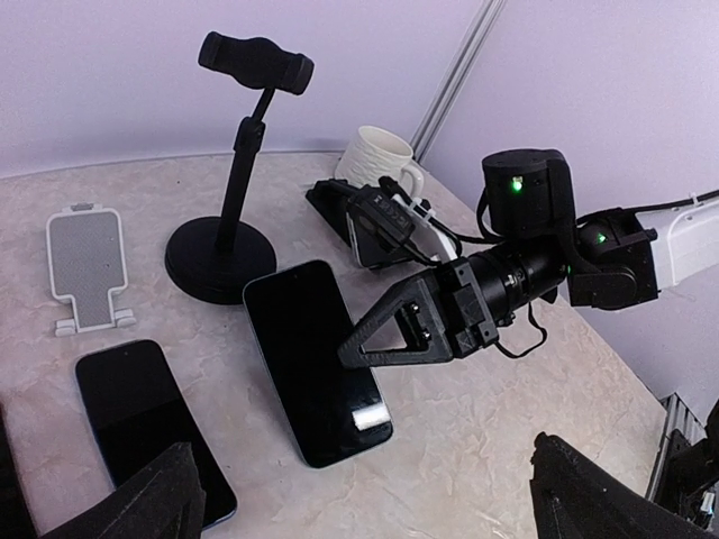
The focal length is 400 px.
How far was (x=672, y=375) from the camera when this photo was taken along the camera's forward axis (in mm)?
544

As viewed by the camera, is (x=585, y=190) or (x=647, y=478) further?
(x=585, y=190)

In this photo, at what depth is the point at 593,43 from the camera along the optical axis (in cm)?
53.3

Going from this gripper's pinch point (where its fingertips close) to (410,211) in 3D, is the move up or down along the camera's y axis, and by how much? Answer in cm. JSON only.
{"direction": "up", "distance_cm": 9.5}

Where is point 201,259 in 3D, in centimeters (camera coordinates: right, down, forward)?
(-14.8, -1.0, 35.0)

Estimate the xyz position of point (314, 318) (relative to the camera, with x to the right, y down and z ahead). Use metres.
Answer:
(-0.034, 0.035, 0.286)

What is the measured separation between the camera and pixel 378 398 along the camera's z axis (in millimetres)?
284

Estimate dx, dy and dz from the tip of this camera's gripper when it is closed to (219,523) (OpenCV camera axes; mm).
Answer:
(-91, 111, 113)

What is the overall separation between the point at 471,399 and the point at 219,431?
0.241 metres

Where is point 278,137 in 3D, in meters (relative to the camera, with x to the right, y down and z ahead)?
(-0.133, -0.214, 0.607)

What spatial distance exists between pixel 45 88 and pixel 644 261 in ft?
2.017

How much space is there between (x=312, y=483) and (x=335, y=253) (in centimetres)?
27.0

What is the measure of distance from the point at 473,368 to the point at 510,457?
10.6 centimetres

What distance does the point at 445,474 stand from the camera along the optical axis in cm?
29.8

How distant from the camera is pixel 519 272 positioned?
11.42 inches

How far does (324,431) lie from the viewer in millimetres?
269

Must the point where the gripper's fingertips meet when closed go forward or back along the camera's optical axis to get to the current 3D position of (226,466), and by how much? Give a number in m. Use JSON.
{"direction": "forward", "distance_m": 0.145}

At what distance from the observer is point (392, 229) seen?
11.66 inches

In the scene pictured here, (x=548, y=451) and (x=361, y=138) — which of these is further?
(x=361, y=138)

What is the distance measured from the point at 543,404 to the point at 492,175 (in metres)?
0.277

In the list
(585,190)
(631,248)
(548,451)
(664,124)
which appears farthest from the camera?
(585,190)

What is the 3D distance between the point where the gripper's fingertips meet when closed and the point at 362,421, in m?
0.192

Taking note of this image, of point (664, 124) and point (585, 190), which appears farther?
point (585, 190)

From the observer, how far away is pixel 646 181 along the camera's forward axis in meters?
0.532

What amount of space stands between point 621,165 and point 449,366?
47.8 cm

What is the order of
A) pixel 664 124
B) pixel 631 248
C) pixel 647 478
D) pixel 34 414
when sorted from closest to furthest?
pixel 34 414, pixel 631 248, pixel 647 478, pixel 664 124

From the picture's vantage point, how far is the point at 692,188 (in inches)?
18.61
